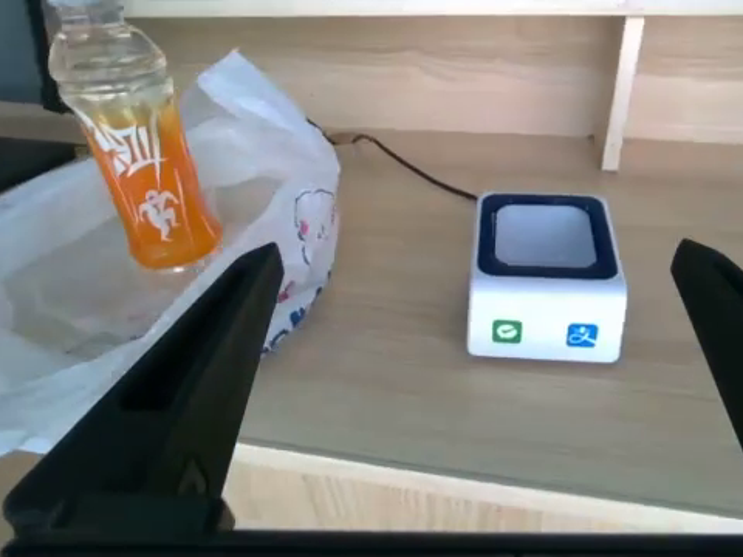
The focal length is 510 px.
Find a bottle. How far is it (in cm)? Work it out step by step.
Pixel: (107, 61)
Endpoints: (90, 148), (177, 110)
Span in the image = √((177 - 90)² + (148 - 110)²) = 95 px
Physical span ≈ 5.3 cm
Distance from the camera = focal length × physical span / span in the image = 510 × 5.3 / 95 = 28.5 cm
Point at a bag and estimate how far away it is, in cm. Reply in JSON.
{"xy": [62, 311], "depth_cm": 32.8}
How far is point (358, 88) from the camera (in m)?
0.61
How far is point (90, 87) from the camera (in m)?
0.26
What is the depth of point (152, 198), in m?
0.32
